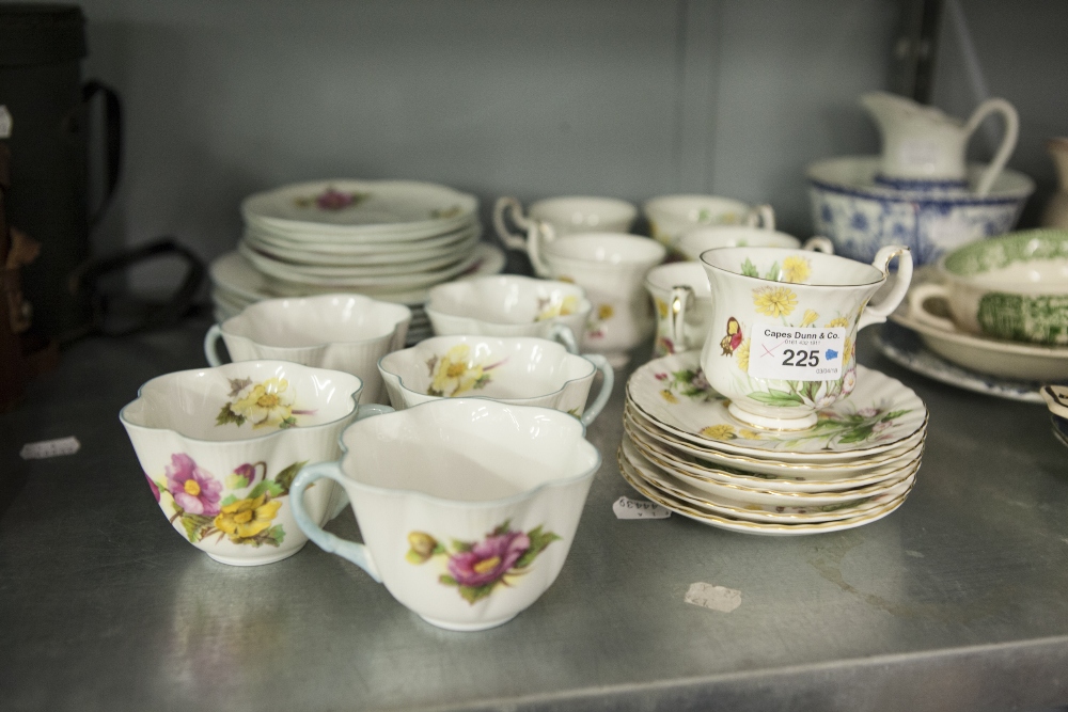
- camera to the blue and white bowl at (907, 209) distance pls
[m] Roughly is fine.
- 0.89 metres.
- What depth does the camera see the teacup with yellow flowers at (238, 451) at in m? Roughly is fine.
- 0.60 metres.
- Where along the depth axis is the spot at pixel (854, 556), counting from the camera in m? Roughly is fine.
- 0.65 metres.
